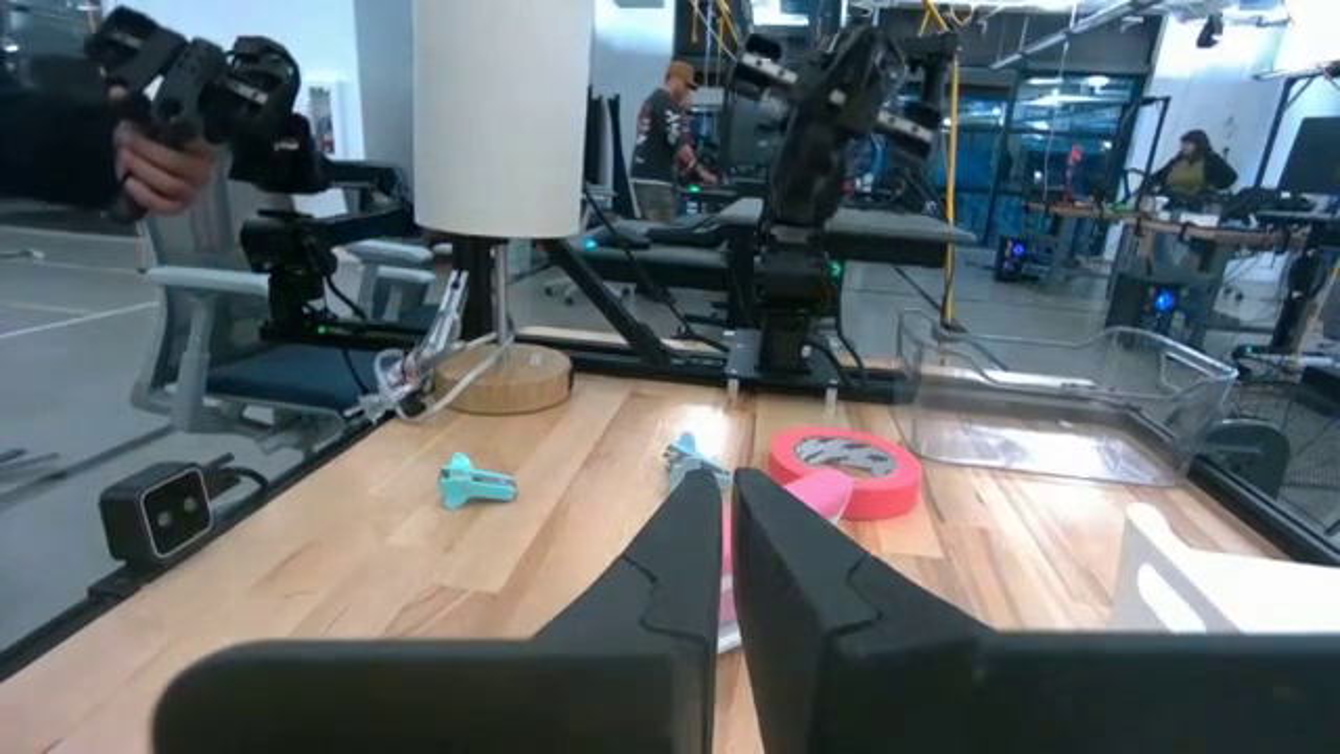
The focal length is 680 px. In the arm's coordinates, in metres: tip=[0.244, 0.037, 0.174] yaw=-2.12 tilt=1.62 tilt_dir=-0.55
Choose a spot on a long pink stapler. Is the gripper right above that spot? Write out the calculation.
Long pink stapler: pixel (825, 491)
Where the gripper would land: below the picture
Gap right in the picture ≈ 0.114 m
Gap up in the picture ≈ 0.324 m
Picture right, in the arm's axes = (cos(yaw), sin(yaw)) = (cos(-2.12), sin(-2.12)) = (-0.522, -0.853)
Picture up, in the arm's axes = (-sin(yaw), cos(yaw)) = (0.853, -0.522)
Move = gap right × picture right + gap up × picture up = 0.114 × (-0.522, -0.853) + 0.324 × (0.853, -0.522) = (0.217, -0.266) m
New position = tip + move = (0.244, 0.037) + (0.217, -0.266) = (0.461, -0.229) m
Distance to move = √(0.217² + (-0.266)²) = 0.343 m
Lined up (within 0.02 m)? 0.343 ≥ 0.02, so no
